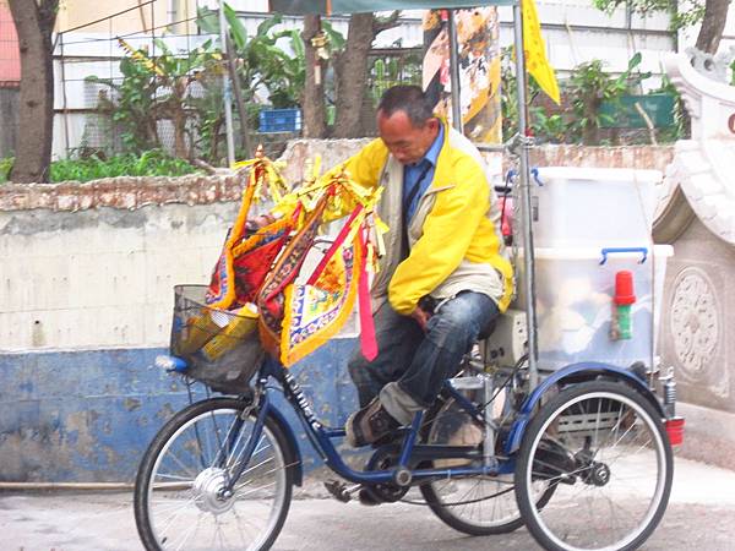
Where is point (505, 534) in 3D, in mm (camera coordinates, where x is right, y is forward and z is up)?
(591, 5559, -1112)

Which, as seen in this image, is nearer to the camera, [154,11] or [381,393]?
[381,393]

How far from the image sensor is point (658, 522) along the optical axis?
520 centimetres

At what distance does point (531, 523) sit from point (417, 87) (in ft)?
5.65

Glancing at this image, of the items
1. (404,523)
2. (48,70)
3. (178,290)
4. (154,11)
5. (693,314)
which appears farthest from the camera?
(154,11)

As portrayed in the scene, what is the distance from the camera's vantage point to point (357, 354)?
518cm

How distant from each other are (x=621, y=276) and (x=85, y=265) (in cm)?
482

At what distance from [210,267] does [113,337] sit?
84 centimetres

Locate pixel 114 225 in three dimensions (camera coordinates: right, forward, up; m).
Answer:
(-1.75, 8.94, 0.34)

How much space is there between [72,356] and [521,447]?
2.35 meters

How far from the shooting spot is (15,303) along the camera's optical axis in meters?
8.85

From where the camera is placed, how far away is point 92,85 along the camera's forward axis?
17172mm

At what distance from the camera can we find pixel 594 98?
16.5 m

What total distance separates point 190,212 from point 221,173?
1429mm

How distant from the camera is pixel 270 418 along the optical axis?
4.81 metres

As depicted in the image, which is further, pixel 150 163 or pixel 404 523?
pixel 150 163

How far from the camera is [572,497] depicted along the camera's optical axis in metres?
5.65

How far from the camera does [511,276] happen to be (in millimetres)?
5070

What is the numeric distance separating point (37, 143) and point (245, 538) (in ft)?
22.9

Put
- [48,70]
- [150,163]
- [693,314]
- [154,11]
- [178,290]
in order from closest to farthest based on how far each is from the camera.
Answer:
[178,290]
[693,314]
[48,70]
[150,163]
[154,11]

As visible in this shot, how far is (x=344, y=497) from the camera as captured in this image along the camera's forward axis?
5.00 metres

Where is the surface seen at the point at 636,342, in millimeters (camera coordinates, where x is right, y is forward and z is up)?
(1095, 5273, -272)

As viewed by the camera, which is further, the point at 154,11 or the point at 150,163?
the point at 154,11
